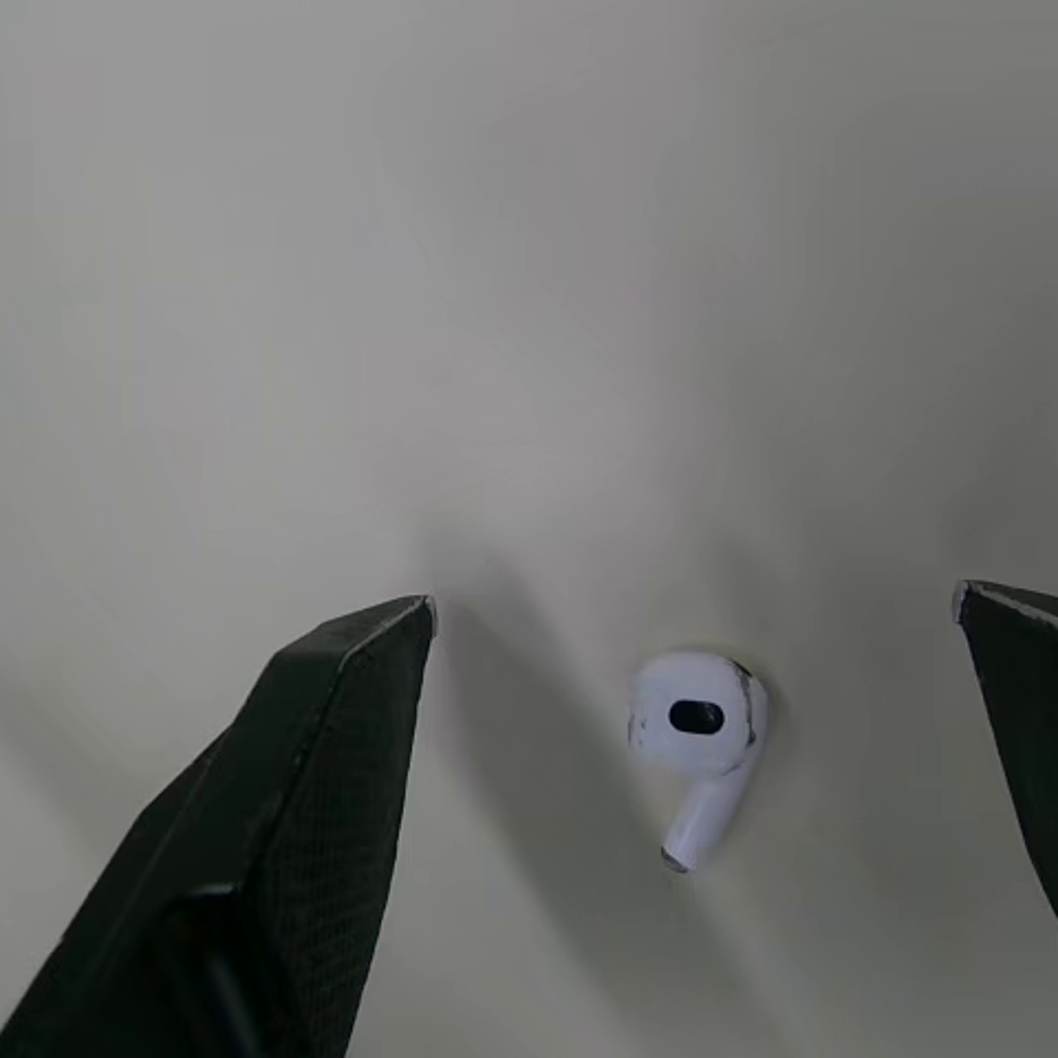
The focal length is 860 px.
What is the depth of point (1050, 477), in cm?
10.0
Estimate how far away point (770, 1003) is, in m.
0.12
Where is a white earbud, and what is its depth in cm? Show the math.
Location: (697, 704)
Edges: (641, 756), (753, 769)
Apparent size = √((753 − 641)² + (769 − 756)²) = 113 px
Physical size ≈ 1.5 cm
Distance from the camera = focal length × physical size ÷ apparent size = 860 × 1.5 ÷ 113 = 11.4 cm
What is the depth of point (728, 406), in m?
0.10
